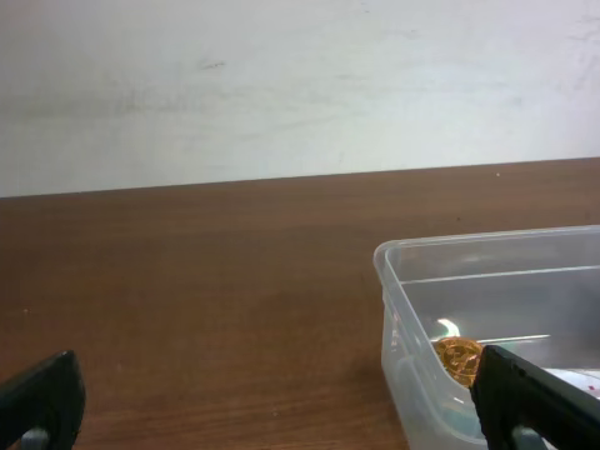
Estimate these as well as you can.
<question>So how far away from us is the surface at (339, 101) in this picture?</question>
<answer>around 58.4 cm</answer>
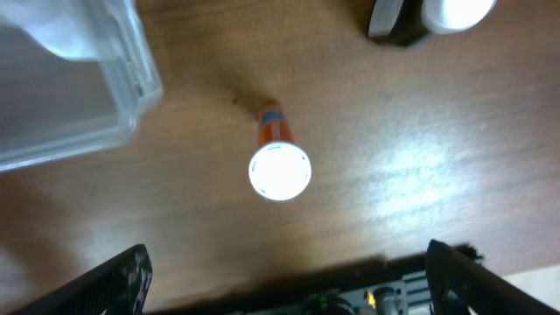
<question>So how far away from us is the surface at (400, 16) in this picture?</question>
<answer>around 19.4 cm</answer>
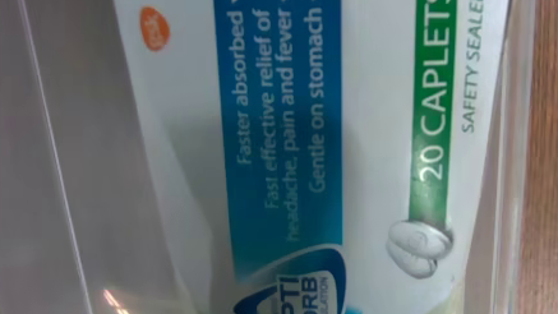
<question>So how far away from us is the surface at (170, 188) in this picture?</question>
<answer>around 6.1 cm</answer>
